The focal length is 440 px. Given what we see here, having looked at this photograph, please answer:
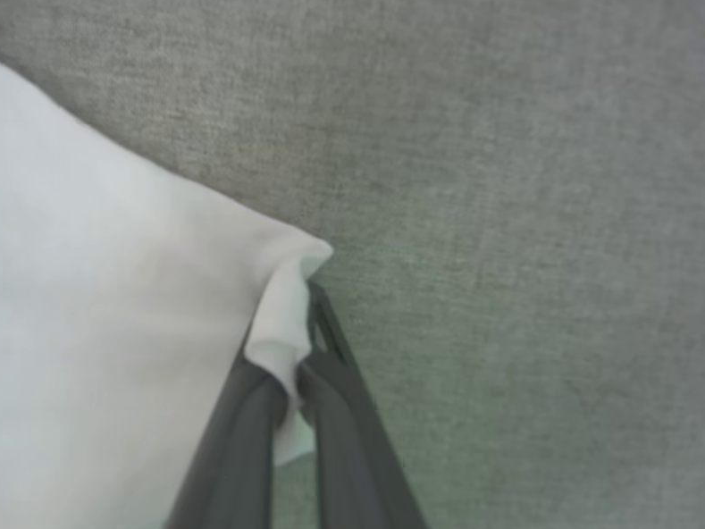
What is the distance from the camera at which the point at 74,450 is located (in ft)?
0.300

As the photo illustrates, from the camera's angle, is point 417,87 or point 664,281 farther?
point 664,281

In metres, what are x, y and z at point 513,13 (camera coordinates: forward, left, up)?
(0.103, -0.036, 0.056)

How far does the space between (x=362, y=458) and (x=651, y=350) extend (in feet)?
0.320

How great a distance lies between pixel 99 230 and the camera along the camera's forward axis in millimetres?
87

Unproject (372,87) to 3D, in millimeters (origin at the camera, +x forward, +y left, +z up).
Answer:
(98, -4, 39)

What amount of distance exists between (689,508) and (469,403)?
0.258 feet

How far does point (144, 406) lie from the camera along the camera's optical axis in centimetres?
9.3

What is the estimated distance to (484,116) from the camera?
10.4 centimetres

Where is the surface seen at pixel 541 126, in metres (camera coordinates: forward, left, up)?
(0.108, -0.043, 0.032)

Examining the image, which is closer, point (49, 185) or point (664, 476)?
point (49, 185)

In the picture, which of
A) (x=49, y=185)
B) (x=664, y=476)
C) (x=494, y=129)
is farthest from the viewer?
(x=664, y=476)

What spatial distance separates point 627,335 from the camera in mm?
120

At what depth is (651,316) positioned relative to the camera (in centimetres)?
12.1

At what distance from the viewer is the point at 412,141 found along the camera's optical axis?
10.1cm

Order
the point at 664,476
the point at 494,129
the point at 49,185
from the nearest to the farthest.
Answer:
the point at 49,185, the point at 494,129, the point at 664,476

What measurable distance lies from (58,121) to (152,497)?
0.283ft

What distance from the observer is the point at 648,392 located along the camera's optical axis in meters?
0.124

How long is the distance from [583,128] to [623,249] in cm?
3.2

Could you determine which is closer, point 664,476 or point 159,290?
point 159,290

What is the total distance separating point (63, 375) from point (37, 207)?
0.125 feet

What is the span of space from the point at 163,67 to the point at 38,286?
0.180 feet

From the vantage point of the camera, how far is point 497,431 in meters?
0.116
